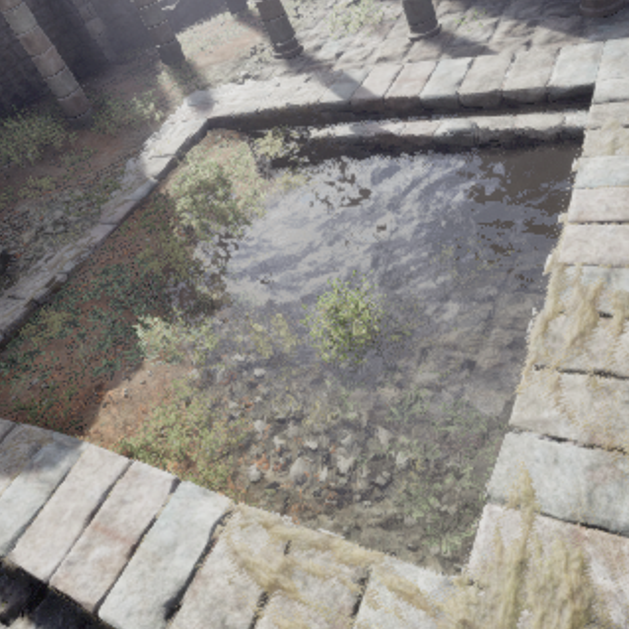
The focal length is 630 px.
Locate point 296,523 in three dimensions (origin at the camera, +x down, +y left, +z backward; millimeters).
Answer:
(1831, 162, -6130)

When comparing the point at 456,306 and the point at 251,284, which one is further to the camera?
the point at 251,284

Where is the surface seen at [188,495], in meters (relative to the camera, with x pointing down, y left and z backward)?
(1.59, 1.15, -6.10)

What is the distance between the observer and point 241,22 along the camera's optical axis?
1746cm

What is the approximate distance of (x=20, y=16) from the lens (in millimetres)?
12075

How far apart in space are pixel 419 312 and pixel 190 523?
338cm

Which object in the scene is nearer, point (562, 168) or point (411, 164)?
point (562, 168)

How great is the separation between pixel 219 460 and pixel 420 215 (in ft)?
14.1

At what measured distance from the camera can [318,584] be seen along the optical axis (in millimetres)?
5152

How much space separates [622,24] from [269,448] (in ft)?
29.9

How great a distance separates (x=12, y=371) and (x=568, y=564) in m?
7.47

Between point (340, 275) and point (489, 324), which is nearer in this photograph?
point (489, 324)

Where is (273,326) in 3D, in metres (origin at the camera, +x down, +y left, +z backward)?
(0.09, 0.52, -8.01)

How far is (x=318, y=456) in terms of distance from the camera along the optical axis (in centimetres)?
654

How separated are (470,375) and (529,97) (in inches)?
195

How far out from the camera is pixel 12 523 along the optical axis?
6.56 meters

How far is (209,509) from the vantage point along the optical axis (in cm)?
592

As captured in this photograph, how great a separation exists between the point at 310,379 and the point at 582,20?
27.8 feet

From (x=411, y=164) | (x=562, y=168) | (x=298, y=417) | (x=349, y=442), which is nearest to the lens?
(x=349, y=442)

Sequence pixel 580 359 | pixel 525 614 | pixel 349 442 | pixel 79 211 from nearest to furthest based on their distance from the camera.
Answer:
pixel 525 614, pixel 580 359, pixel 349 442, pixel 79 211

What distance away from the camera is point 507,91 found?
9288 millimetres

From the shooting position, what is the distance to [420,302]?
25.0 ft

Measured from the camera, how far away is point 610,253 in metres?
6.30
